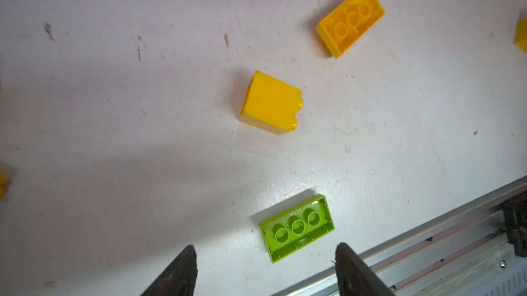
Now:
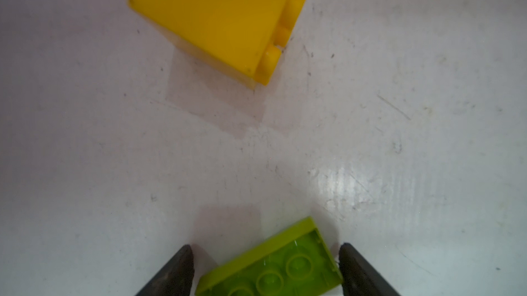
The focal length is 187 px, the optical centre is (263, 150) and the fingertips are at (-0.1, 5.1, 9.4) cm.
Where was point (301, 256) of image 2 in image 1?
[315, 212]
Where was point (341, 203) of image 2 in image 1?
[329, 183]
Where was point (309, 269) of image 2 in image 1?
[319, 220]
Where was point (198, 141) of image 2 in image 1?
[254, 165]
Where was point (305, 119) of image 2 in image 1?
[304, 144]
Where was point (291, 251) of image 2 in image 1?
[310, 209]
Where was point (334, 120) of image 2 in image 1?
[317, 142]
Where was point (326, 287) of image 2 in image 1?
[326, 231]
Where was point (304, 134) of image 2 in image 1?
[305, 151]
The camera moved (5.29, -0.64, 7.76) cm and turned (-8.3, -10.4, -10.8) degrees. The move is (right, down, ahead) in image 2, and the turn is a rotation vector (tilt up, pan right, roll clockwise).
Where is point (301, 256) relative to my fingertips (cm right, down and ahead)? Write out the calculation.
Match in image 1: (315, 212)
Lens distortion: small
Corrected for the turn = (315, 212) rotated by (8.3, 10.4, 10.8) degrees = (340, 198)
Disparity in y = 198 - 256 = -58 px
Pixels from centre = 198 - 150 = 48 px
Depth = (focal length * move down - pixels from centre * move ahead) / disparity = (187 * (-0.64) - 48 * 7.76) / (-58) = (-119.68 - 372.48) / (-58) = -492.16 / (-58) = 8.5 cm
Right of the camera: about 1.7 cm
Down from the camera: about 4.5 cm
Offset = (right, down, depth) - fingertips = (1.7, 4.5, 8.5) - (-0.1, 5.1, 9.4) = (1.8, -0.6, -0.9) cm
If I closed now, would that point be between the fingertips? yes
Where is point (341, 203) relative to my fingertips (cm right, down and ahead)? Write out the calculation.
Match in image 1: (329, 183)
Lens distortion: small
Corrected for the turn = (329, 183) rotated by (8.3, 10.4, 10.8) degrees = (363, 173)
Disparity in y = 173 - 203 = -30 px
Pixels from centre = 173 - 150 = 23 px
Depth = (focal length * move down - pixels from centre * move ahead) / disparity = (187 * (-0.64) - 23 * 7.76) / (-30) = (-119.68 - 178.48) / (-30) = -298.16 / (-30) = 9.9 cm
Right of the camera: about 4.1 cm
Down from the camera: about 2.6 cm
Offset = (right, down, depth) - fingertips = (4.1, 2.6, 9.9) - (-0.1, 5.1, 9.4) = (4.2, -2.5, 0.5) cm
If I closed now, would that point be between the fingertips? no
